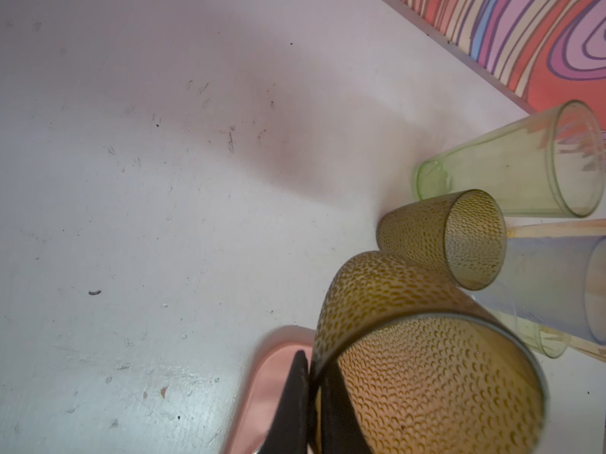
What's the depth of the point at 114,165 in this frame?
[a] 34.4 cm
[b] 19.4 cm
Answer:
[b] 19.4 cm
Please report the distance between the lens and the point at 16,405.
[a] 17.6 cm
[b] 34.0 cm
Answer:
[a] 17.6 cm
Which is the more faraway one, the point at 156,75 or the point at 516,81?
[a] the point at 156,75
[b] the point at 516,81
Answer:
[b] the point at 516,81
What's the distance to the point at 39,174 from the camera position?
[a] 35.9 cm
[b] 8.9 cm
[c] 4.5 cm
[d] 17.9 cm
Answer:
[d] 17.9 cm
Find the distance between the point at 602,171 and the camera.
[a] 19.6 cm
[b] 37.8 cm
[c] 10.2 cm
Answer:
[a] 19.6 cm
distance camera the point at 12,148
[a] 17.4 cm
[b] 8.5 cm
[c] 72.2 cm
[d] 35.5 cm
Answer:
[a] 17.4 cm
